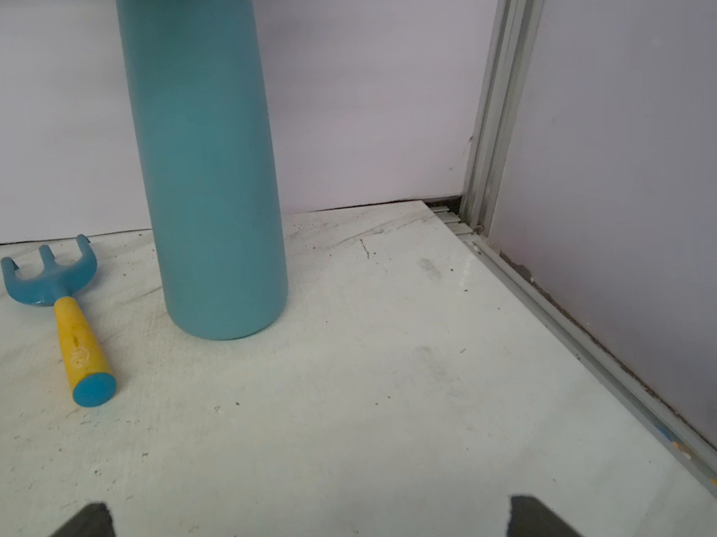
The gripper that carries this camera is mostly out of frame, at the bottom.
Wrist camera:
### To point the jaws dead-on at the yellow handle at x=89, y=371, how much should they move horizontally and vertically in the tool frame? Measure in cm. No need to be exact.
You'd move 14 centimetres left and 7 centimetres down.

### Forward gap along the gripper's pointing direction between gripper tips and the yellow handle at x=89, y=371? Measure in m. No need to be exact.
The yellow handle at x=89, y=371 is 0.14 metres ahead.

